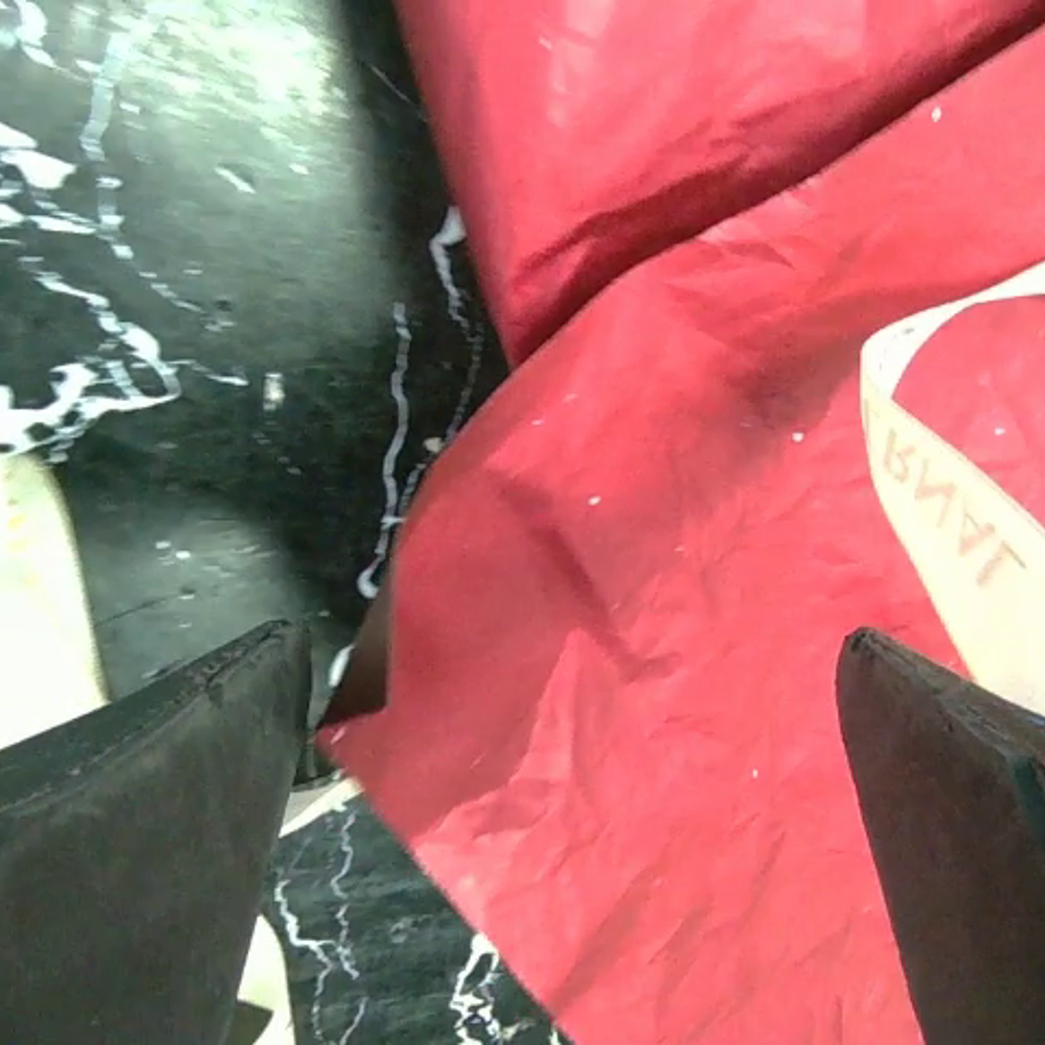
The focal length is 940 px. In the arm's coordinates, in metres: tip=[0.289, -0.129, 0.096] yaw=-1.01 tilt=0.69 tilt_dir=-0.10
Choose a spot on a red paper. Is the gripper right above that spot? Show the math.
Red paper: pixel (649, 556)
Spot straight below the gripper: (518, 596)
Error right in the image: about 0.028 m
Error up in the image: about 0.001 m
Image right, in the arm's axes = (cos(yaw), sin(yaw)) = (cos(-1.01), sin(-1.01)) = (0.532, -0.847)
Image up, in the arm's axes = (-sin(yaw), cos(yaw)) = (0.847, 0.532)
Move = error right * image right + error up * image up = 0.028 * (0.532, -0.847) + 0.001 * (0.847, 0.532) = (0.016, -0.023) m
New position = tip + move = (0.289, -0.129) + (0.016, -0.023) = (0.305, -0.152) m
Distance to move = sqrt(0.016^2 + (-0.023)^2) = 0.028 m
Lined up (within 0.02 m)? 0.028 >= 0.02, so no
